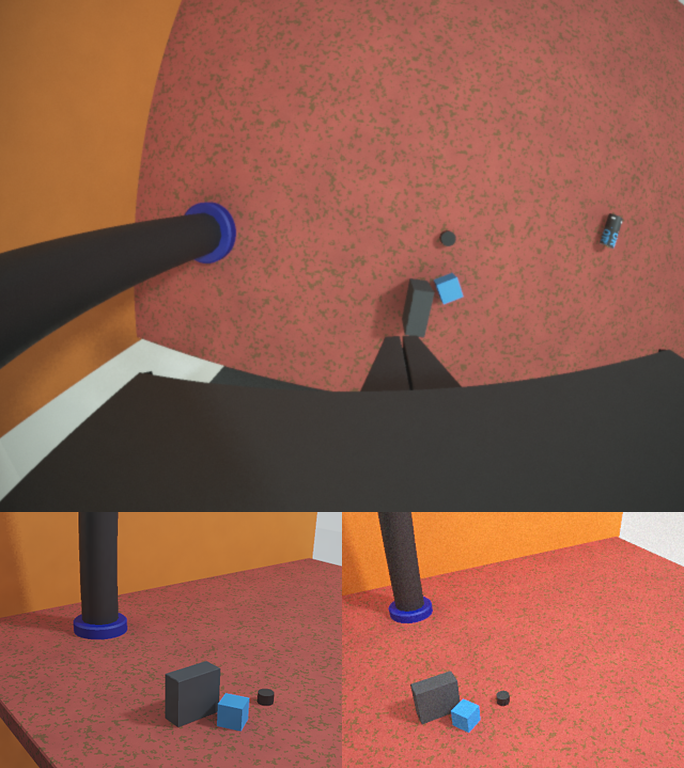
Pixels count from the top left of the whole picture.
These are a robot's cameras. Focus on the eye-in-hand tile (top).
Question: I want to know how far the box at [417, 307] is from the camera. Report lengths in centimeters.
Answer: 39.5 cm

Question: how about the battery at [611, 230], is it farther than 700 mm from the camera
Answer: No

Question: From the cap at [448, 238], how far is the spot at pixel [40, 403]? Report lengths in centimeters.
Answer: 61.3 cm

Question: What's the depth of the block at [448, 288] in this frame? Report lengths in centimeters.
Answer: 41.7 cm

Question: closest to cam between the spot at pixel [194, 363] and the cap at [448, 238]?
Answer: The cap at [448, 238]

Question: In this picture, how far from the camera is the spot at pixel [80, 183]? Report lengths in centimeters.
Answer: 34.4 cm

